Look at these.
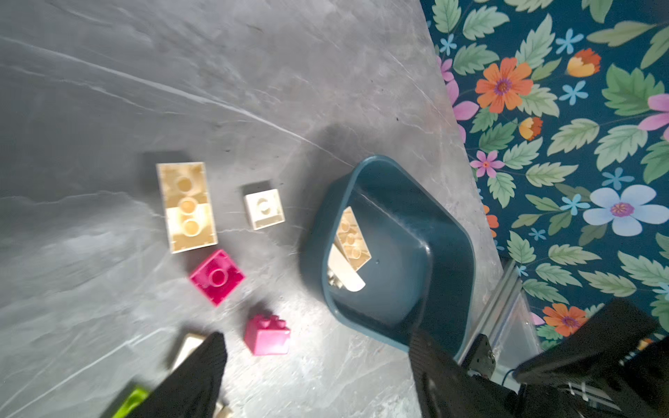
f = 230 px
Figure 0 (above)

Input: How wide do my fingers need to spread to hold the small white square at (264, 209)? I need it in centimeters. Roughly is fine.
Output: 3 cm
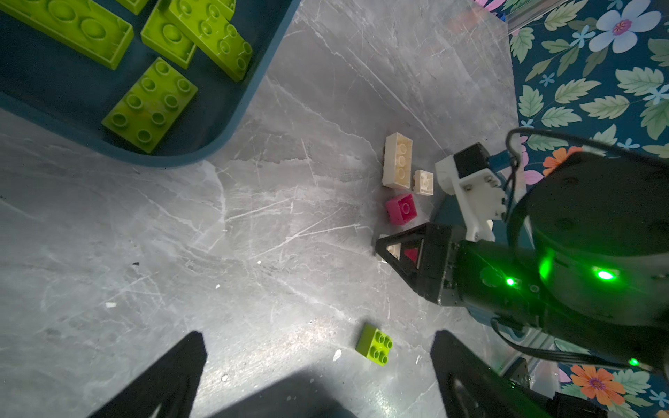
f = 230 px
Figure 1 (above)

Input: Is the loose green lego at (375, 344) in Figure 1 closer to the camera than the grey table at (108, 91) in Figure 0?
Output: no
